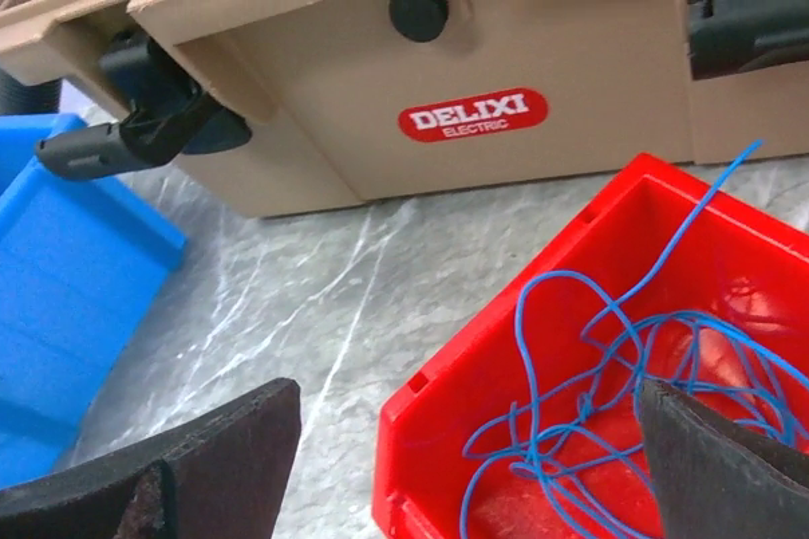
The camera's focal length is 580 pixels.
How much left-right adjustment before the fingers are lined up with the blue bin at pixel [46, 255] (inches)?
left by 10.2 in
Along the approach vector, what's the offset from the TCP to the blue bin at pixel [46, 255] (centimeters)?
~16.8 cm
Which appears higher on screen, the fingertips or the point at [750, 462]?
the fingertips
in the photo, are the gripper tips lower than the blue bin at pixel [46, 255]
yes
